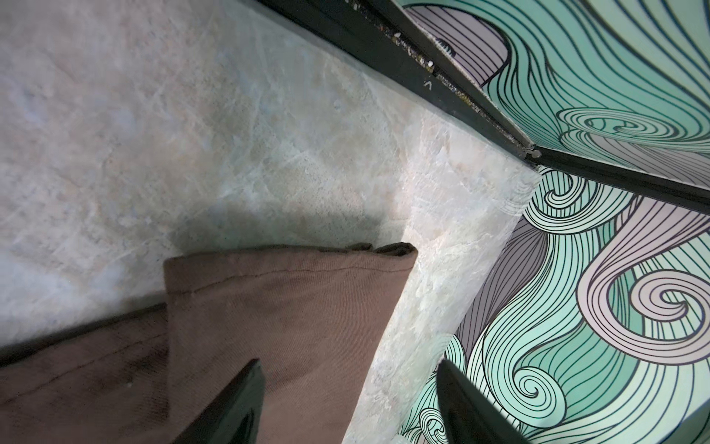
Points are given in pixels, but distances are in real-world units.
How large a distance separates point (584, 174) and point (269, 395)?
24.23 inches

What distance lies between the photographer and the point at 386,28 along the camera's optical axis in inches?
7.56

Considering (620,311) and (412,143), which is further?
(620,311)

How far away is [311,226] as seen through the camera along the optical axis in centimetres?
15.7

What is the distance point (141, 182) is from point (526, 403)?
784mm

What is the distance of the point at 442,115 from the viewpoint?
0.650ft

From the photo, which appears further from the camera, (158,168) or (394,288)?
(394,288)

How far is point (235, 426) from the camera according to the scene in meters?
0.070

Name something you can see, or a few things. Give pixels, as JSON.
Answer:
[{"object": "hem", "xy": [287, 265]}]

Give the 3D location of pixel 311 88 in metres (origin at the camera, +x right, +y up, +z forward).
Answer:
(-0.018, 0.062, 0.118)

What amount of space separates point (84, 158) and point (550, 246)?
683mm

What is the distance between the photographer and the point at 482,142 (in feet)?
0.851

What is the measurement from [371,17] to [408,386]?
24.77 inches

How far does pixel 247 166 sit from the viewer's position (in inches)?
4.53

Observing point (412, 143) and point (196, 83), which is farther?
point (412, 143)

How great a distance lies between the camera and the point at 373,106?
0.481 feet

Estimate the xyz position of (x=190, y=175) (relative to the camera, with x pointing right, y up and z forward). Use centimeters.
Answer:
(-6.5, 2.0, 10.2)

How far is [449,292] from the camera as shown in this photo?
0.439m
